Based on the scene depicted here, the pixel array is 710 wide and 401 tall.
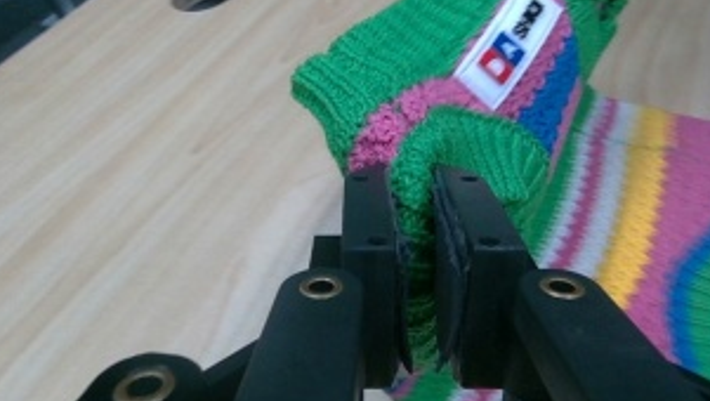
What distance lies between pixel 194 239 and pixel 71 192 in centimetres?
7.9

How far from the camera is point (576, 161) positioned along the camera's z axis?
20.8cm

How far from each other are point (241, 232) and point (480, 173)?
0.137 m

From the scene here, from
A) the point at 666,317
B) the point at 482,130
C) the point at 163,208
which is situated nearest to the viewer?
the point at 482,130

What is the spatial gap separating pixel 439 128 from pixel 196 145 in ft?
0.593

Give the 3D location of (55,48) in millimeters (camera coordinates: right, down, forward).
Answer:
(-195, -99, 342)

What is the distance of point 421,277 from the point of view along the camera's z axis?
9.8 cm

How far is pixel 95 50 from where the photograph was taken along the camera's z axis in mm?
332

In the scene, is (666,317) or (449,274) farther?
(666,317)

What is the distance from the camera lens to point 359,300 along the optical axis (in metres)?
0.071

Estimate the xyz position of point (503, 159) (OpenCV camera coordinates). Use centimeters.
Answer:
(3.4, -0.9, 11.5)

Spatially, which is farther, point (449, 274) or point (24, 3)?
point (24, 3)

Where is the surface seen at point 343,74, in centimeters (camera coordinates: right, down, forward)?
(-0.3, -2.8, 11.6)

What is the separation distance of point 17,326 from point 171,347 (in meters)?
0.071

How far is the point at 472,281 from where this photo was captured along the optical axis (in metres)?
0.077

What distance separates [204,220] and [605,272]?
0.166m

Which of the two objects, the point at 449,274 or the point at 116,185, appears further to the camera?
the point at 116,185

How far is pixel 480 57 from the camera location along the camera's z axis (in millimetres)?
128

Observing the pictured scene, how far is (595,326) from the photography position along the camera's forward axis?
0.063 m

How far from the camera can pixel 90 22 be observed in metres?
0.355

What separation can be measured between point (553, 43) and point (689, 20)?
7.10 inches

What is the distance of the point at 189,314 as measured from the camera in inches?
7.95

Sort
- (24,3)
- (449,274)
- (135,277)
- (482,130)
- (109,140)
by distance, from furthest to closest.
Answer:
(24,3)
(109,140)
(135,277)
(482,130)
(449,274)
